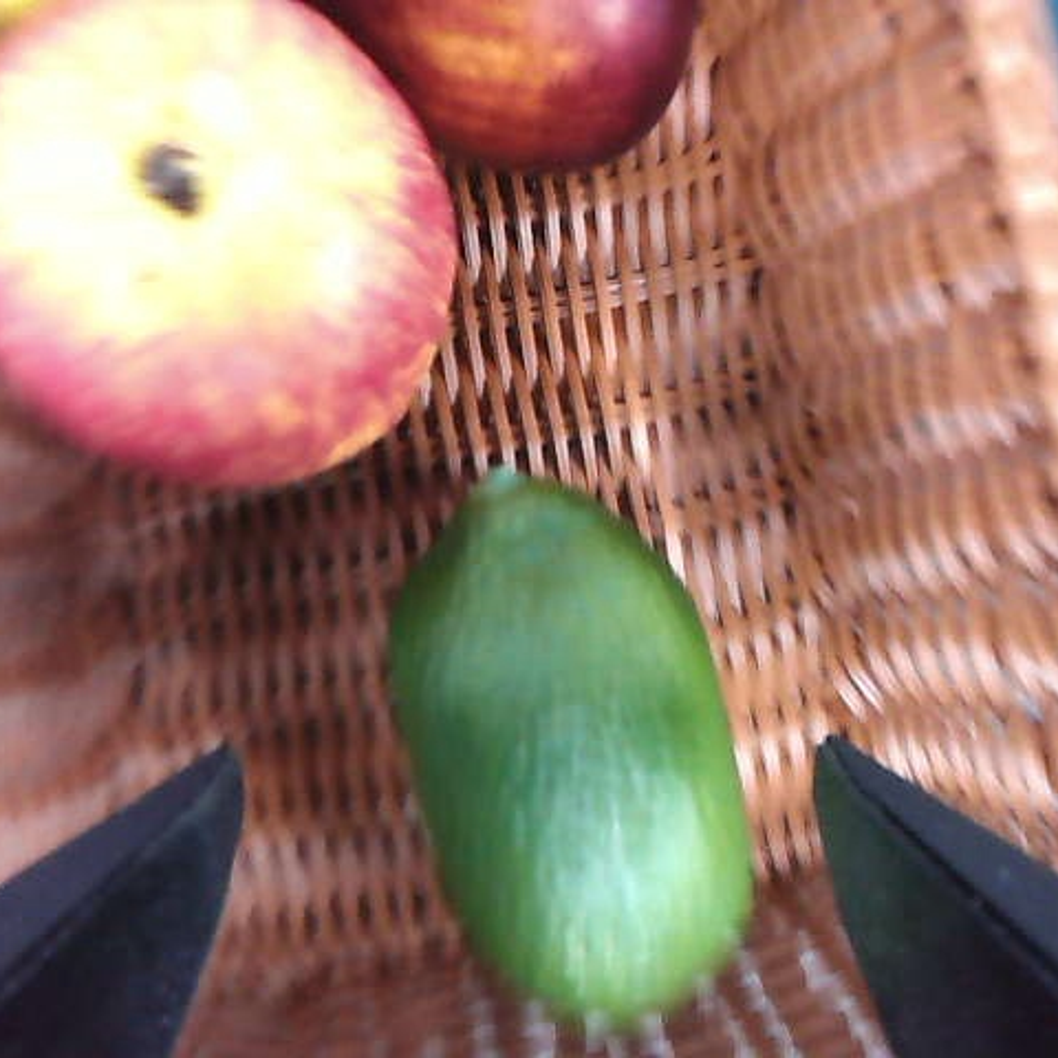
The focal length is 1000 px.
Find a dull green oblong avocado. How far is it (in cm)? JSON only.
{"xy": [574, 752], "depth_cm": 13.8}
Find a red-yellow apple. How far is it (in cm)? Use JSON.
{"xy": [188, 230], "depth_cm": 12.4}
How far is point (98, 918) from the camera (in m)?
0.089
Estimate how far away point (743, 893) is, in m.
0.148
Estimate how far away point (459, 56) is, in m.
0.145
